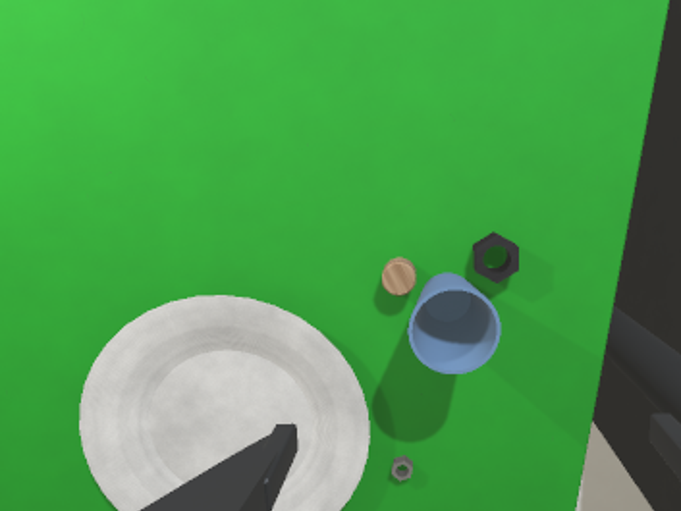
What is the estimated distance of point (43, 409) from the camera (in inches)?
21.14

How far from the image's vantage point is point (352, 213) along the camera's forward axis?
45.5 cm

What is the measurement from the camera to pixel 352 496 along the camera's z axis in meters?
0.51

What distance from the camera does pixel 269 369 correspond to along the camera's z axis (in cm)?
49.2

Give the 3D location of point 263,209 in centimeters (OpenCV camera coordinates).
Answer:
(-6.5, -4.2, 46.7)

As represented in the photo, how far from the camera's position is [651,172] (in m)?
1.04

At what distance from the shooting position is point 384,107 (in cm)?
43.3

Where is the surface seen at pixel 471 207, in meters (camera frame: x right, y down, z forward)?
(0.121, -0.045, 0.437)

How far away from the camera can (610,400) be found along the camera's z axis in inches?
45.10

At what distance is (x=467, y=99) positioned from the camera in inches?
16.53

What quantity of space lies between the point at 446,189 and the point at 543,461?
0.29m

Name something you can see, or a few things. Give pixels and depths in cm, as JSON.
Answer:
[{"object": "plate", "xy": [222, 402], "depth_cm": 50.5}, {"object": "cup", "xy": [454, 326], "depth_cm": 44.4}, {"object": "cylinder", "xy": [398, 276], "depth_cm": 43.5}, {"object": "nut", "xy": [504, 267], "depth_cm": 43.2}]
